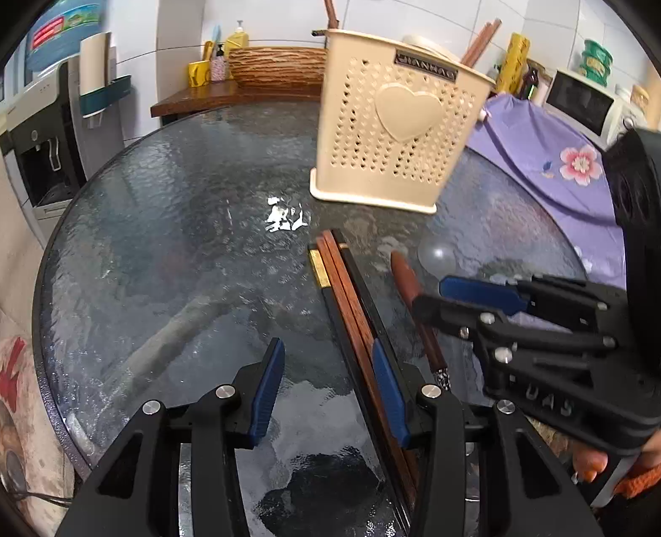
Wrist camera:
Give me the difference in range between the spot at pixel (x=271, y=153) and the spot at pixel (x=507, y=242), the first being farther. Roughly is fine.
approximately 2 inches
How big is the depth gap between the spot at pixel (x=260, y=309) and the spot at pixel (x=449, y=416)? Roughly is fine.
approximately 4 inches
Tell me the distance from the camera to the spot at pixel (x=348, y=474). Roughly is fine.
approximately 4 inches
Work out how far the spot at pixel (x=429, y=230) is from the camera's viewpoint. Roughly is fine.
approximately 9 inches
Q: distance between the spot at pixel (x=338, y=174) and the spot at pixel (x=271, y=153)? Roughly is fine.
approximately 5 inches
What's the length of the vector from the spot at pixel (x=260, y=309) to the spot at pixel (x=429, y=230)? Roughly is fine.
approximately 7 inches
